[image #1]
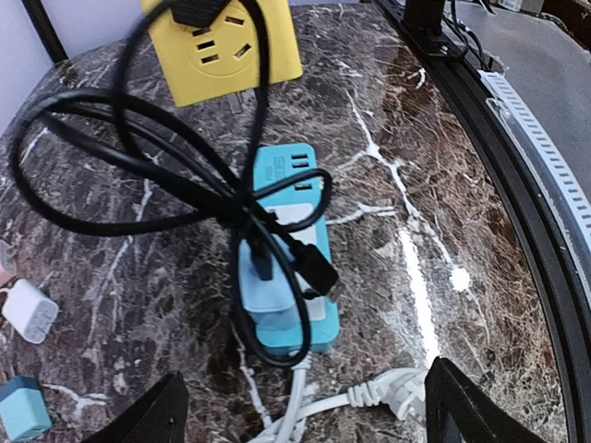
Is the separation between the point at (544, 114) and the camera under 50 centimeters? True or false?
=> true
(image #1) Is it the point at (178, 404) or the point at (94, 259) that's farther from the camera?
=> the point at (94, 259)
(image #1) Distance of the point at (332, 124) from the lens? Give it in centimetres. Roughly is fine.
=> 31 centimeters
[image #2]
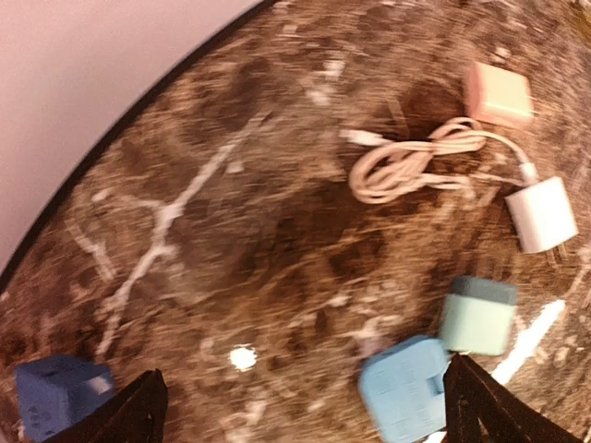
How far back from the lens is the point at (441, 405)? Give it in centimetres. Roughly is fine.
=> 16 centimeters
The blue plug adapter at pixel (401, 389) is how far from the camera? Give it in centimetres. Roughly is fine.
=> 16 centimeters
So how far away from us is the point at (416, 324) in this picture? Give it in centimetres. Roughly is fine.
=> 18 centimeters
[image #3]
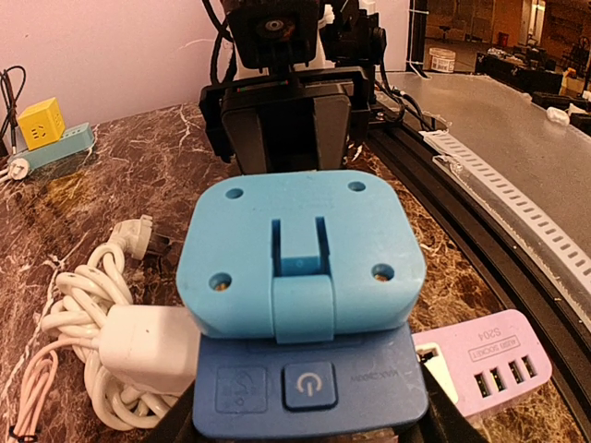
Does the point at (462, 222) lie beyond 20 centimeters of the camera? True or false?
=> true
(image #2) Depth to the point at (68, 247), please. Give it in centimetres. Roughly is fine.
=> 22 centimeters
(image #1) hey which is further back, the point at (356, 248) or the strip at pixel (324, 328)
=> the point at (356, 248)
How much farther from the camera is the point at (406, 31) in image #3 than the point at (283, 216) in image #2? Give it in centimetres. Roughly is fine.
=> 40 centimeters
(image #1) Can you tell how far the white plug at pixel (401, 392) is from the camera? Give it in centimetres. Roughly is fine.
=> 15 centimeters
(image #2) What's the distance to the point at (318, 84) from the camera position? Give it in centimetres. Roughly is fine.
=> 22 centimeters
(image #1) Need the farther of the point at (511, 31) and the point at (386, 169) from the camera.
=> the point at (511, 31)
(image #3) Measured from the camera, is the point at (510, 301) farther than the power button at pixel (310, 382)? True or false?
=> true
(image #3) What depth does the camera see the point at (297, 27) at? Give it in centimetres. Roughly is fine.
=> 11 centimeters
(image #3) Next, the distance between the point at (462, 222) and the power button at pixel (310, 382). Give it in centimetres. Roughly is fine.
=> 23 centimeters
